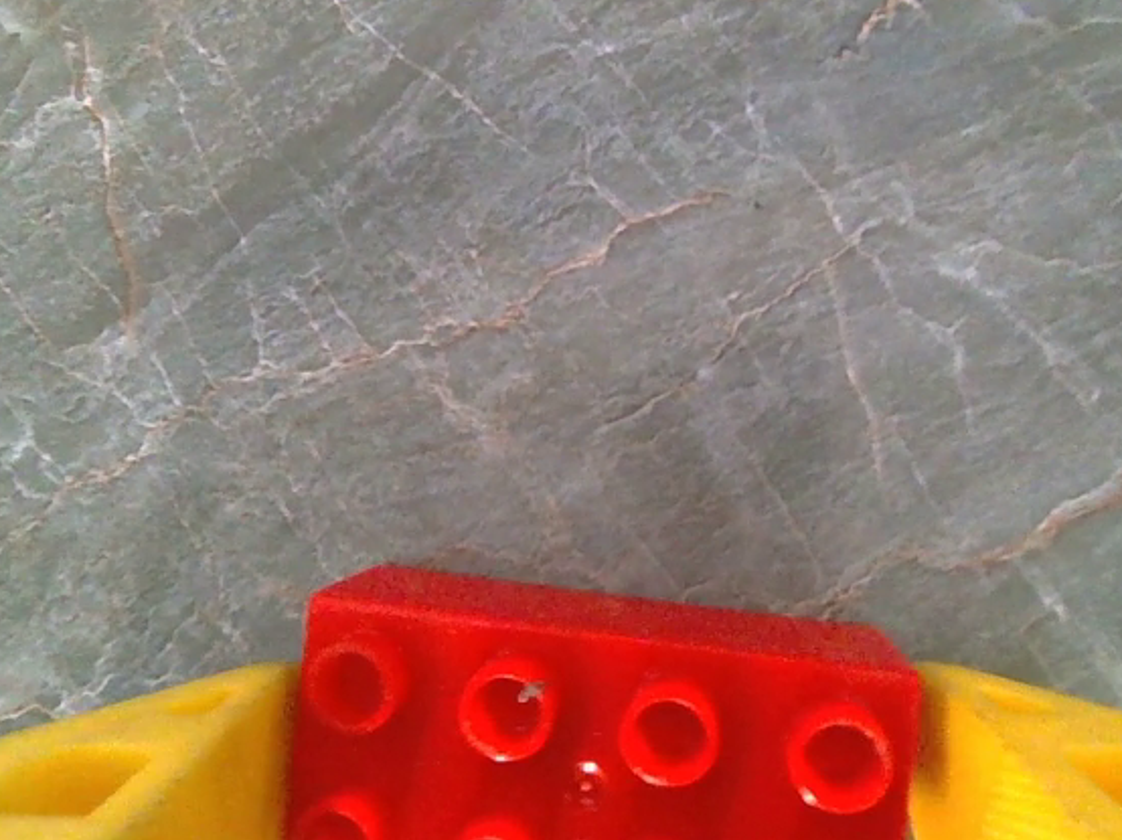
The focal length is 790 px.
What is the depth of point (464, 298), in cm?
10.3
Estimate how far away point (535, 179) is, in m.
0.102
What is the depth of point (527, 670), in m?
0.076
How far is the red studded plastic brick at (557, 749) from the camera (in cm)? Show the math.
Real span: about 6.1 cm
Edge pixels: (295, 722), (906, 786)
Span in the image = sqrt((906 - 295)^2 + (786 - 722)^2) = 614 px
Depth = focal length * real span / span in the image = 790 * 6.1 / 614 = 7.8 cm
